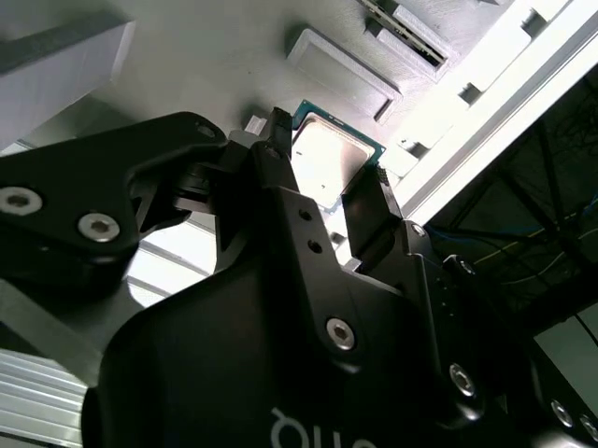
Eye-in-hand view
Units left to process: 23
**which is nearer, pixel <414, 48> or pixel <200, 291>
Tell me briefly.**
Of the two, pixel <414, 48> and pixel <200, 291>, the one nearest the camera is pixel <200, 291>.

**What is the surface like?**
It is a plain, flat grey surface with metallic-looking fixtures on it.

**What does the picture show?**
A black robotic gripper reaches toward a square chip with a green edge, with grey fixtures and a bright metal rail around it.

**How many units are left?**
23 units

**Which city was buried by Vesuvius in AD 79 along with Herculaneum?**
Pompeii

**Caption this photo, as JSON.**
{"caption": "Black robot gripper at a computer chip above a grey work surface"}

